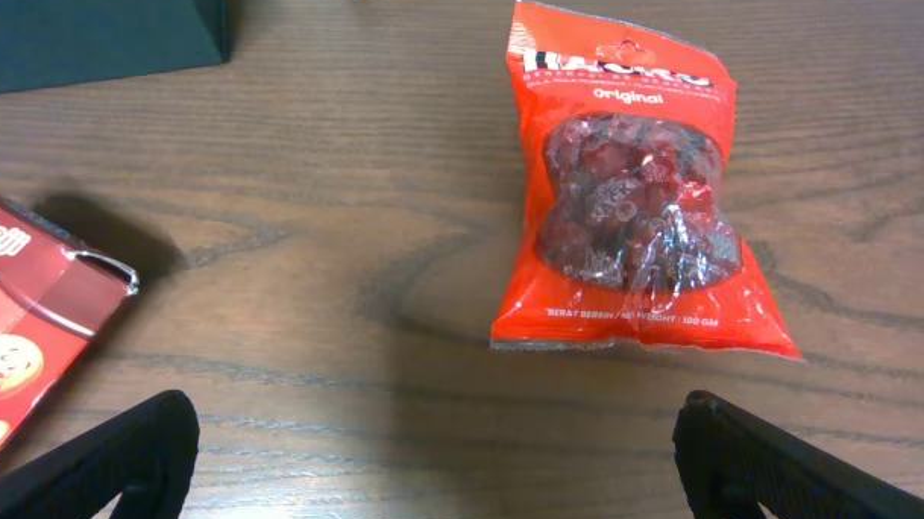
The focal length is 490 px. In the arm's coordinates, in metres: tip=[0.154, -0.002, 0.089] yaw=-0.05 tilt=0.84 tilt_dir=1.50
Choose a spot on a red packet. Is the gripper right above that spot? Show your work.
Red packet: at (38, 289)
Where the gripper would land: (426, 446)
Error right in the picture ≈ -0.131 m
Error up in the picture ≈ 0.046 m
Picture right, in the arm's axes = (cos(yaw), sin(yaw)) = (cos(-0.05), sin(-0.05)) = (0.999, -0.050)
Picture up, in the arm's axes = (-sin(yaw), cos(yaw)) = (0.050, 0.999)
Move = error right × picture right + error up × picture up = -0.131 × (0.999, -0.050) + 0.046 × (0.050, 0.999) = (-0.129, 0.053) m
Target = tip + move = (0.154, -0.002) + (-0.129, 0.053) = (0.025, 0.051) m
Distance to move = √((-0.129)² + 0.053²) = 0.139 m
Lined up (within 0.02 m)? 0.139 ≥ 0.02, so no
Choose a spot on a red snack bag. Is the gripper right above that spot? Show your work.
Red snack bag: at (639, 272)
Where the gripper would land: (426, 446)
Error right in the picture ≈ 0.077 m
Error up in the picture ≈ 0.060 m
Picture right, in the arm's axes = (cos(yaw), sin(yaw)) = (cos(-0.05), sin(-0.05)) = (0.999, -0.050)
Picture up, in the arm's axes = (-sin(yaw), cos(yaw)) = (0.050, 0.999)
Move = error right × picture right + error up × picture up = 0.077 × (0.999, -0.050) + 0.060 × (0.050, 0.999) = (0.080, 0.056) m
Target = tip + move = (0.154, -0.002) + (0.080, 0.056) = (0.234, 0.054) m
Distance to move = √(0.080² + 0.056²) = 0.098 m
Lined up (within 0.02 m)? 0.098 ≥ 0.02, so no
